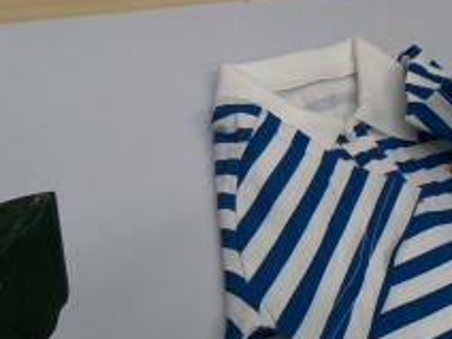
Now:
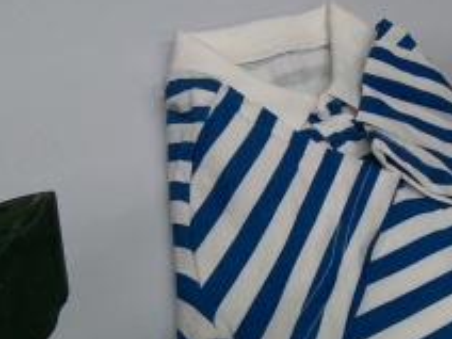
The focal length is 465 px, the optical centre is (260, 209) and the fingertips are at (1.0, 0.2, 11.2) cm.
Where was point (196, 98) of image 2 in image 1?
[240, 121]
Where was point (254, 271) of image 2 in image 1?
[293, 270]
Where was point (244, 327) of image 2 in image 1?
[284, 317]
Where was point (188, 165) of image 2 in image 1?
[234, 179]
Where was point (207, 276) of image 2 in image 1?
[252, 273]
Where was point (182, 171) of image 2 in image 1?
[228, 184]
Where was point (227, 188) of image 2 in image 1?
[267, 199]
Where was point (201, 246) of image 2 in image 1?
[246, 247]
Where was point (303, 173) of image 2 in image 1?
[334, 187]
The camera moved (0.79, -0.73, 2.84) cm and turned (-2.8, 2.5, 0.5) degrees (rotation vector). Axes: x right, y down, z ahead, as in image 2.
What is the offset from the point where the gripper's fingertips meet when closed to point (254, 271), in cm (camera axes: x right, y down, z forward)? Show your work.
Match in image 1: (293, 270)
Lens distortion: small
Without the rotation = (293, 270) rotated by (2.8, -2.5, -0.5) degrees = (273, 247)
Shift in y = 247 - 271 = -24 px
Pixels from centre = 247 - 209 = 38 px
Depth = (focal length * move down - pixels from centre * move ahead) / shift = (465 * (-0.73) - 38 * 2.84) / (-24) = (-339.45 - 107.92) / (-24) = -447.37 / (-24) = 18.6 cm
Right of the camera = (x - centre x) * depth / focal length = (254 - 260) * 18.6 / 465 = -0.2 cm
Down from the camera = (y - centre y) * depth / focal length = (271 - 209) * 18.6 / 465 = 2.5 cm
Offset = (right, down, depth) - fingertips = (-0.2, 2.5, 18.6) - (1.0, 0.2, 11.2) = (-1.2, 2.3, 7.4) cm
Between the fingers? no
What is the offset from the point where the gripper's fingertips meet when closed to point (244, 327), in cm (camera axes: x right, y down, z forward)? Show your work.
Match in image 1: (284, 317)
Lens distortion: small
Without the rotation = (284, 317) rotated by (2.8, -2.5, -0.5) degrees = (264, 293)
Shift in y = 293 - 327 = -34 px
Pixels from centre = 293 - 209 = 84 px
Depth = (focal length * move down - pixels from centre * move ahead) / shift = (465 * (-0.73) - 84 * 2.84) / (-34) = (-339.45 - 238.56) / (-34) = -578.01 / (-34) = 17.0 cm
Right of the camera = (x - centre x) * depth / focal length = (244 - 260) * 17.0 / 465 = -0.6 cm
Down from the camera = (y - centre y) * depth / focal length = (327 - 209) * 17.0 / 465 = 4.3 cm
Offset = (right, down, depth) - fingertips = (-0.6, 4.3, 17.0) - (1.0, 0.2, 11.2) = (-1.6, 4.1, 5.8) cm
Between the fingers? no
